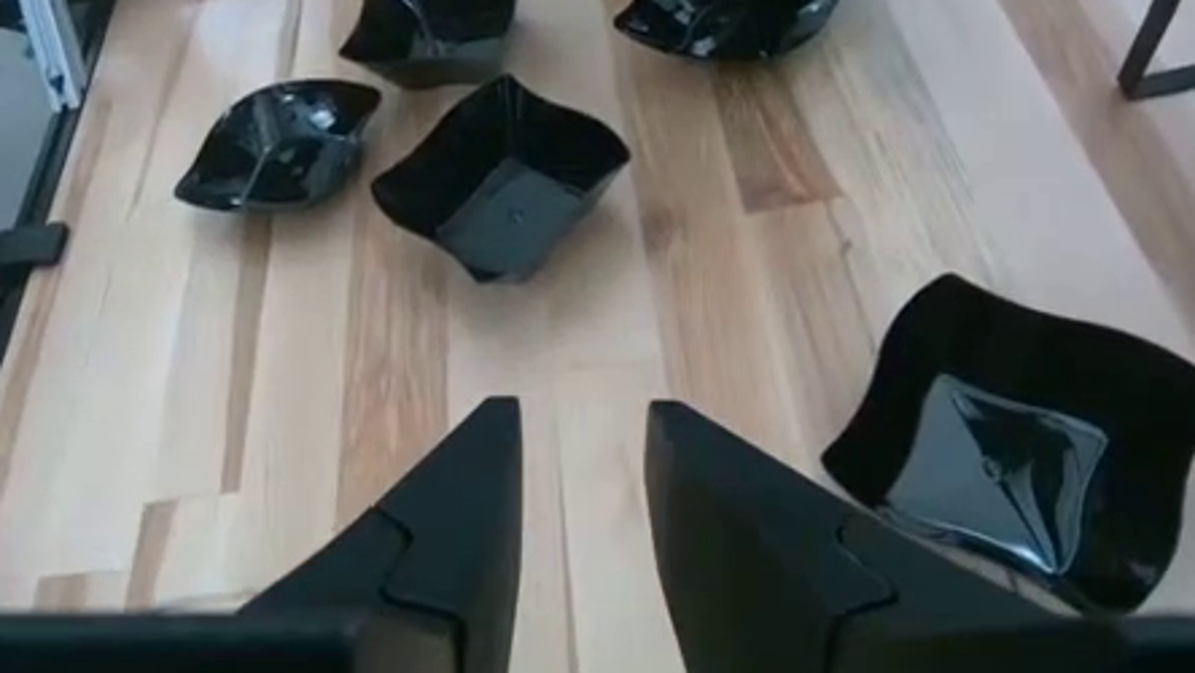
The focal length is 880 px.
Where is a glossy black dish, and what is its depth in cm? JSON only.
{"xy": [1018, 442], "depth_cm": 28.6}
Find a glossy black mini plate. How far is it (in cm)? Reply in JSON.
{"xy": [431, 28], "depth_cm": 45.6}
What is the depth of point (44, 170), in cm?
50.7
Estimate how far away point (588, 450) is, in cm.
32.7
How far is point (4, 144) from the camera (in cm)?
57.6
